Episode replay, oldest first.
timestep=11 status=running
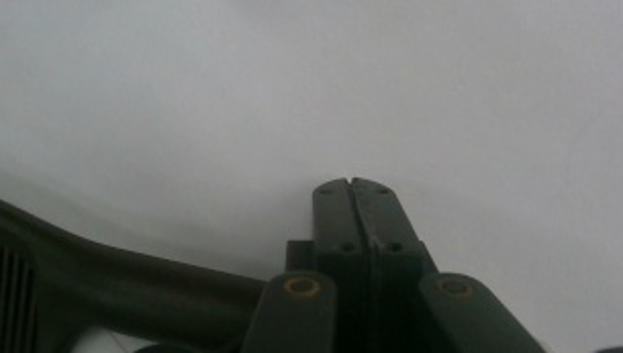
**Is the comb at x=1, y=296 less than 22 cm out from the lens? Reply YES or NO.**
YES

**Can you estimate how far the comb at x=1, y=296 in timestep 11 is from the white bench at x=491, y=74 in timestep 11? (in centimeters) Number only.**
13

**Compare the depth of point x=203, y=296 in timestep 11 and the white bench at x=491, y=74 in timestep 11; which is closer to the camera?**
point x=203, y=296 in timestep 11

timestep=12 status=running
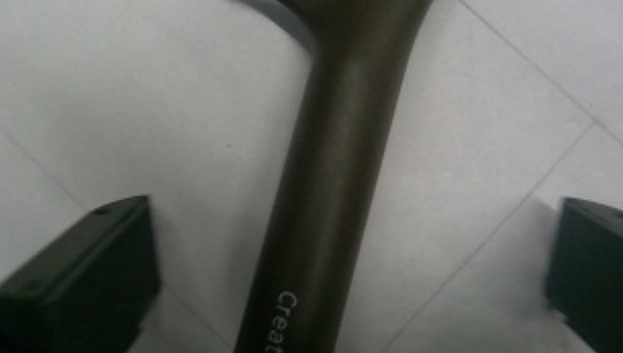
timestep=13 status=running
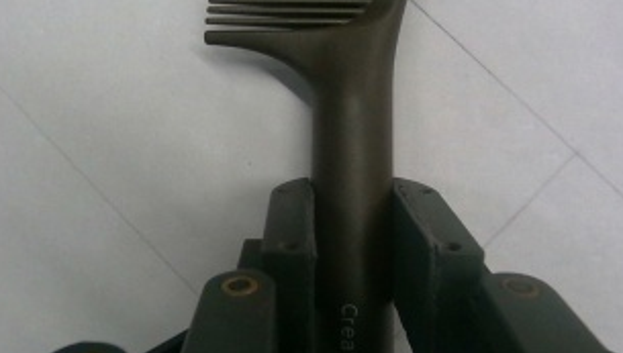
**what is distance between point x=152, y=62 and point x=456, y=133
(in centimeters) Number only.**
8

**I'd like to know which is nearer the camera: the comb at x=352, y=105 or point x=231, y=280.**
point x=231, y=280

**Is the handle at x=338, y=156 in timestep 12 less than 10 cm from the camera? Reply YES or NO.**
YES

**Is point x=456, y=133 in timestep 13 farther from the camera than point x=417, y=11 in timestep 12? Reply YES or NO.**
YES

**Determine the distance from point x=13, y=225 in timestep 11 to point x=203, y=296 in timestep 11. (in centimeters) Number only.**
4

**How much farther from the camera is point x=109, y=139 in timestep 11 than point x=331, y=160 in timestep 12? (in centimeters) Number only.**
3

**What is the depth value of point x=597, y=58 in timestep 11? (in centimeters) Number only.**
12

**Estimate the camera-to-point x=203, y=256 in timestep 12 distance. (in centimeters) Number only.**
10

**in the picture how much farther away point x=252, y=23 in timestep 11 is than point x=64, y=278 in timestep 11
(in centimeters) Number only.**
4

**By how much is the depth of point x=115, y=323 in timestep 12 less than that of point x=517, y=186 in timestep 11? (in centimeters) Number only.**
4

